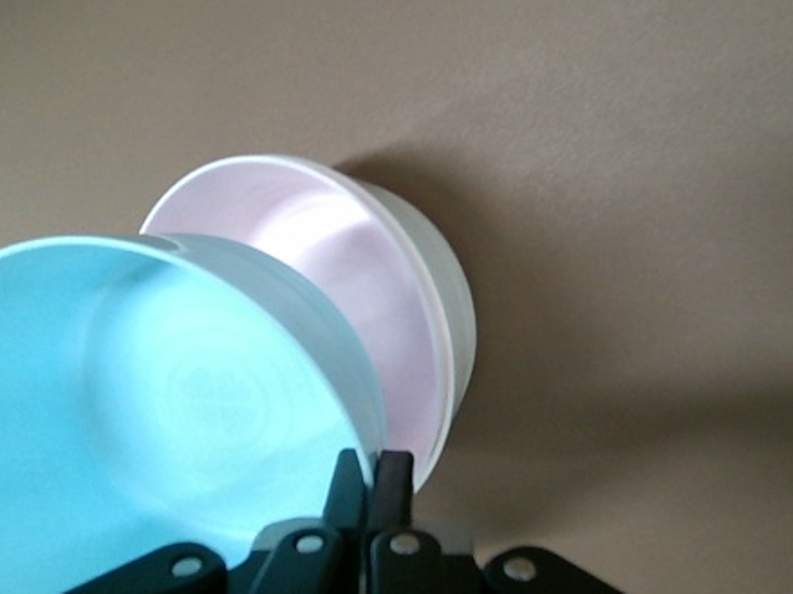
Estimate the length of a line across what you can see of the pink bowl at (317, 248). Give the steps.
Physical size ≈ 10.9 cm
Edge pixels: (216, 162), (465, 392)
Size in pixels = √((465 − 216)² + (392 − 162)²) = 339 px
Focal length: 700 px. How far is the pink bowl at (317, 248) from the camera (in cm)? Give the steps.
Depth = focal length × physical size ÷ size in pixels = 700 × 10.9 ÷ 339 = 22.5 cm
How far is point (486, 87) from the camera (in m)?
0.23
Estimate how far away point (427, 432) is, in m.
0.22
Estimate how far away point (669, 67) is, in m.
0.20
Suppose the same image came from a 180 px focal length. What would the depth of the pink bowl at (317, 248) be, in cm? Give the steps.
Depth = focal length × physical size ÷ size in pixels = 180 × 10.9 ÷ 339 = 5.8 cm
